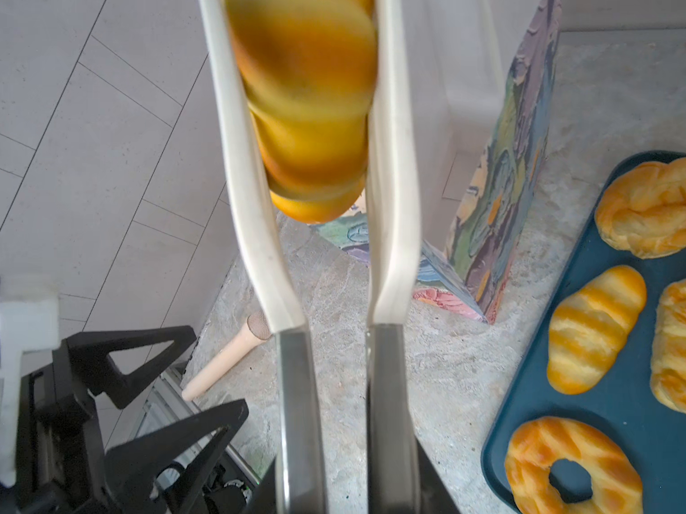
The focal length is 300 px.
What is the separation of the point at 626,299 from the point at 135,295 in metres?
0.697

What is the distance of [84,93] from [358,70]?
527mm

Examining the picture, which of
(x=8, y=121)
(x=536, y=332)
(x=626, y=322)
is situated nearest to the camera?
(x=626, y=322)

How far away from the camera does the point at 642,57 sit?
1.200 feet

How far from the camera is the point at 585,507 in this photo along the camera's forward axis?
0.870 ft

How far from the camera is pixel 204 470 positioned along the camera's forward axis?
17.8 cm

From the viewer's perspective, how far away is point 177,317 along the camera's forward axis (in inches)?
24.54

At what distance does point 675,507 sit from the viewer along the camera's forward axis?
251mm

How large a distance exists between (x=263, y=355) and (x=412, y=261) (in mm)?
497

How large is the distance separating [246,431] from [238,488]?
0.244ft

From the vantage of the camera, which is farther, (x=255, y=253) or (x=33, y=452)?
(x=33, y=452)

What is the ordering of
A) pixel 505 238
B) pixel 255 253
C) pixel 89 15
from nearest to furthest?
pixel 255 253, pixel 505 238, pixel 89 15

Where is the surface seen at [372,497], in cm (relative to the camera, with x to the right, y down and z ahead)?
(0.6, 4.6, 5.9)

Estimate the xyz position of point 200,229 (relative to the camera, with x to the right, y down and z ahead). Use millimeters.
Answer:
(-282, -49, 605)

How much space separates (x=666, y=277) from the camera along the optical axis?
29.6 centimetres

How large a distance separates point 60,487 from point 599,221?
454 mm

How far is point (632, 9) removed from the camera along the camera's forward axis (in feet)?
1.257

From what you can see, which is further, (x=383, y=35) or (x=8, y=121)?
(x=8, y=121)

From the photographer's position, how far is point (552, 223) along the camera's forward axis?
1.186 feet

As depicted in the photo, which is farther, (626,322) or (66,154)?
(66,154)

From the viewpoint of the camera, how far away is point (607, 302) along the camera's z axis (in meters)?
0.287

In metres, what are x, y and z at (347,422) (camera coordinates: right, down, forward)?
(0.006, 0.219, 0.414)

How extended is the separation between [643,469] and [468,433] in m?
0.151
